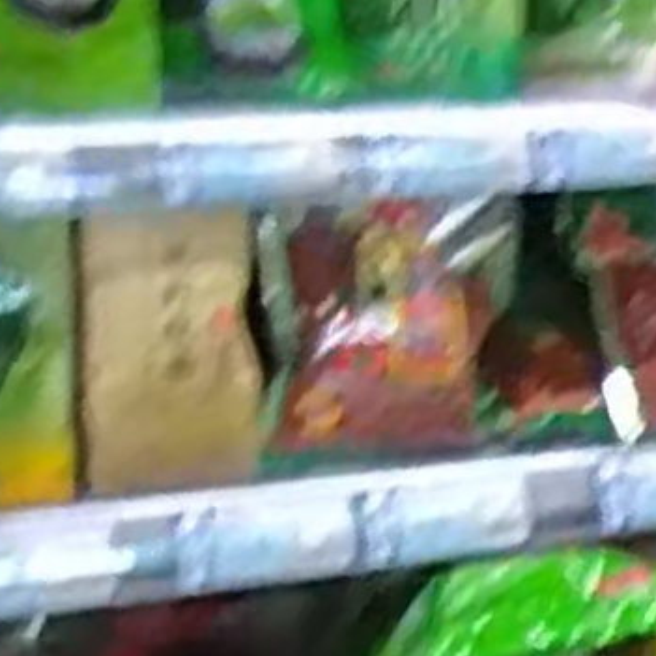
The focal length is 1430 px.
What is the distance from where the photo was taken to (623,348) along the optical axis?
885 millimetres

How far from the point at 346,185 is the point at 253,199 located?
59mm

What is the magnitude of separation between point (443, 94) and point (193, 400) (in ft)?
0.720

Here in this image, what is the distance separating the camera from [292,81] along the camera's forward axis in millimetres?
773

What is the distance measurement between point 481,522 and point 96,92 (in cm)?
31.7

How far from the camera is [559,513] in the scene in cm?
83.0

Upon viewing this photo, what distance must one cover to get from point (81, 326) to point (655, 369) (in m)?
0.356

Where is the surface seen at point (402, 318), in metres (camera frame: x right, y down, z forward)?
(0.042, -0.006, 0.806)

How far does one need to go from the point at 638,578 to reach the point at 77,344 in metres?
0.330

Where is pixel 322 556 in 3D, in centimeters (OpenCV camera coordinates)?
(-0.3, 12.4, 79.8)

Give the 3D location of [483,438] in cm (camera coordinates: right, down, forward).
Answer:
(9.0, 6.3, 83.6)

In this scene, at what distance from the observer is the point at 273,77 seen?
2.528 feet

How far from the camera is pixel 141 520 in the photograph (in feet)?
2.455

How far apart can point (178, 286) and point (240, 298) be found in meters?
0.035

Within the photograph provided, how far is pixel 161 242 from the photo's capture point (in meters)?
0.741

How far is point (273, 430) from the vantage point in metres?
0.793

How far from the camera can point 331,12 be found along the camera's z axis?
784 millimetres

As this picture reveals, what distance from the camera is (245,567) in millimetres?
786
